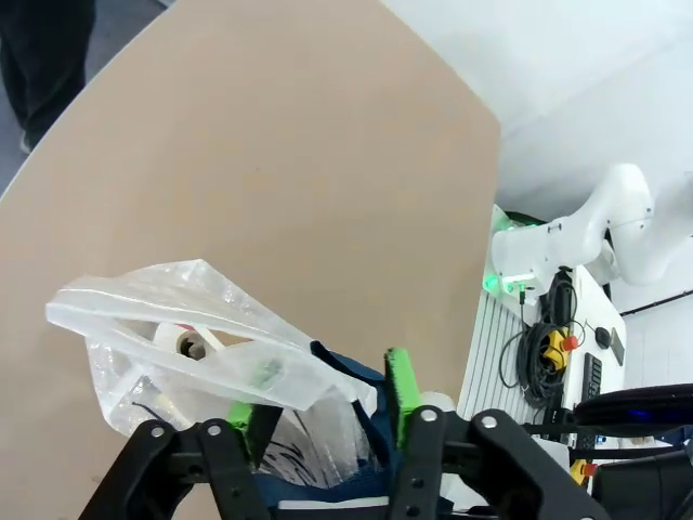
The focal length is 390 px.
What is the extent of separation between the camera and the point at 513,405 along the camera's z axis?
0.863m

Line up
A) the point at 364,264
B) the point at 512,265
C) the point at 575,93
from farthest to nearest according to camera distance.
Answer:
the point at 575,93 > the point at 512,265 > the point at 364,264

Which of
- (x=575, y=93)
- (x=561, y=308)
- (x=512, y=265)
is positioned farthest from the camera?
(x=575, y=93)

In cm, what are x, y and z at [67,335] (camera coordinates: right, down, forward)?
(-23.6, 5.9, 27.1)

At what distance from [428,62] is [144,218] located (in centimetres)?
58.1

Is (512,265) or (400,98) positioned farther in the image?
(512,265)

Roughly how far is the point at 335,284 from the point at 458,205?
0.287 m

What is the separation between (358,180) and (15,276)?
403mm

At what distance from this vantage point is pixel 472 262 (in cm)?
61.1

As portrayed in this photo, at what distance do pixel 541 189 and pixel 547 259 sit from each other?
3.651ft

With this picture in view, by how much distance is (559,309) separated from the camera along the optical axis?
100.3 centimetres

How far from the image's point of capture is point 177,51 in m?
0.370

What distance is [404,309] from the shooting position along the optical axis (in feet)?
1.646

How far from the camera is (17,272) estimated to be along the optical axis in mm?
251

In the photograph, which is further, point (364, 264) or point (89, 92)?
point (364, 264)

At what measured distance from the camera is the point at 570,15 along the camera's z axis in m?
0.940

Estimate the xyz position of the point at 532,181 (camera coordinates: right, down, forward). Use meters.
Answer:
(0.886, -0.401, 1.701)

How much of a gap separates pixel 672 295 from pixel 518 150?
73.15 inches

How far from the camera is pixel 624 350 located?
1.297 metres

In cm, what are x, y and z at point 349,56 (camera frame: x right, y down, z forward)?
(0.5, -31.2, 53.2)

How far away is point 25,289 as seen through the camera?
0.254 m

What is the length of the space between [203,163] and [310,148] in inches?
5.40
